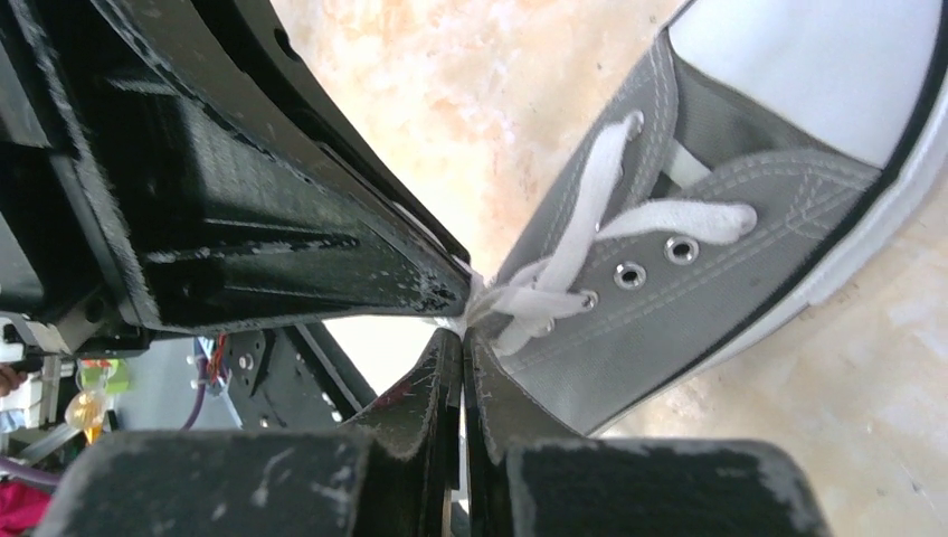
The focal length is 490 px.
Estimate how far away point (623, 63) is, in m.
0.20
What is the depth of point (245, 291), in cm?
12.9
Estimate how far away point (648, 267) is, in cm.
14.4
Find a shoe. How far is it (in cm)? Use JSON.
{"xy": [748, 173], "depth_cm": 12.6}
